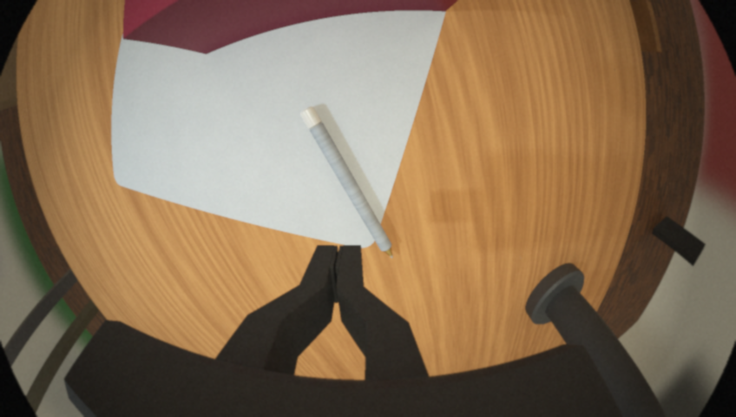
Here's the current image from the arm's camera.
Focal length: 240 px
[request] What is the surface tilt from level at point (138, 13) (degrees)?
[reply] 0
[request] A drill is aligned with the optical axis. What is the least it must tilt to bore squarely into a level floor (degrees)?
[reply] 25
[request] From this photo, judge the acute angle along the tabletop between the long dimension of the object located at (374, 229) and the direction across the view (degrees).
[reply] 63
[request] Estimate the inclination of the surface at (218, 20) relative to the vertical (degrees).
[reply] 0
